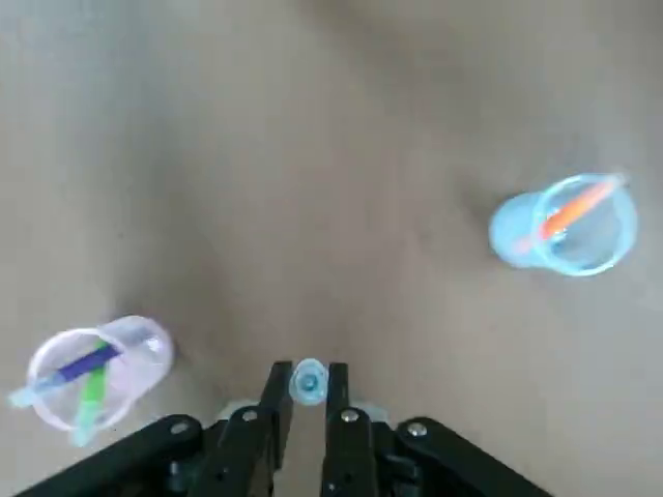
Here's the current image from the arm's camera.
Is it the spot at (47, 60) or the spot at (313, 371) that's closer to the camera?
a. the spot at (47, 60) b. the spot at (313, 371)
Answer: b.
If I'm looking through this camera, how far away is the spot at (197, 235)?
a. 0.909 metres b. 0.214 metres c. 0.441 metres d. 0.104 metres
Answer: c.
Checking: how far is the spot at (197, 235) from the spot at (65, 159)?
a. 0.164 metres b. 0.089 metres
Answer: a.
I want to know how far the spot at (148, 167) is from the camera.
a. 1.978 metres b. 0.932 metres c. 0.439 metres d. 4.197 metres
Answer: c.
